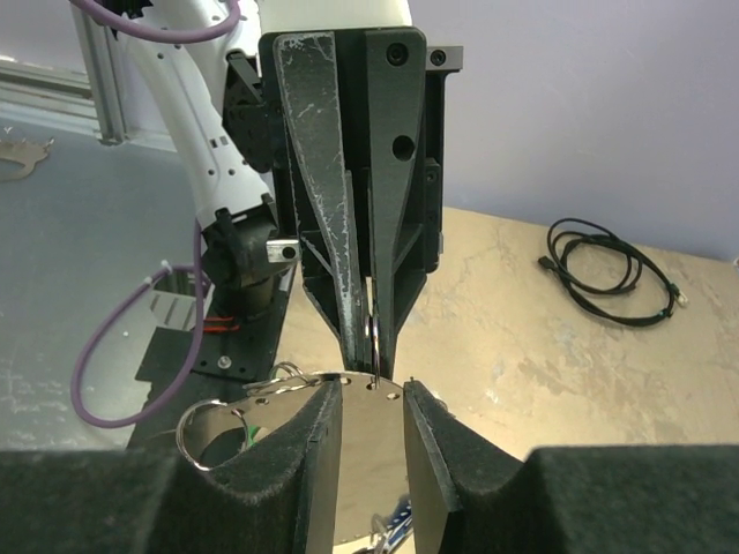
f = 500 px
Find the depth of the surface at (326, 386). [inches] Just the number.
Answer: 5.2
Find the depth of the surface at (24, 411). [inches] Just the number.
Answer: 18.2
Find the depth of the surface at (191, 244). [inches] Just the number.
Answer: 24.9
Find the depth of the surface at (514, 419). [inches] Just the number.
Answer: 21.7
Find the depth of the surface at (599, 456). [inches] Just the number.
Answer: 1.3
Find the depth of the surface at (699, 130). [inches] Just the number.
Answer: 27.1
